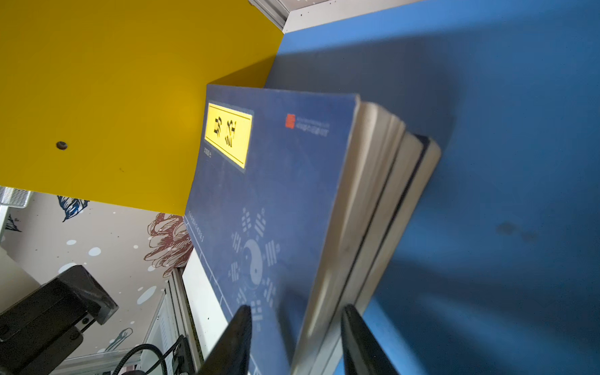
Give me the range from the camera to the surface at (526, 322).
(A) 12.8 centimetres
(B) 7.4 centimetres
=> B
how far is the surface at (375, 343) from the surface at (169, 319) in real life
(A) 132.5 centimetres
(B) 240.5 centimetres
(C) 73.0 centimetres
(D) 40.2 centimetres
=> C
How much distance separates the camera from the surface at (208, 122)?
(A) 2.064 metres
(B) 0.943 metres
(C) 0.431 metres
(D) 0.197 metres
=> D
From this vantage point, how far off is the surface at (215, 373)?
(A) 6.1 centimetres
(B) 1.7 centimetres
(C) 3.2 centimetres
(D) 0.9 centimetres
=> A
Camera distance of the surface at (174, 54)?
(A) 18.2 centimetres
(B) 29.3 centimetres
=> A
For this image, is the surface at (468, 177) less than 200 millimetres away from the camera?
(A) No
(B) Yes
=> B
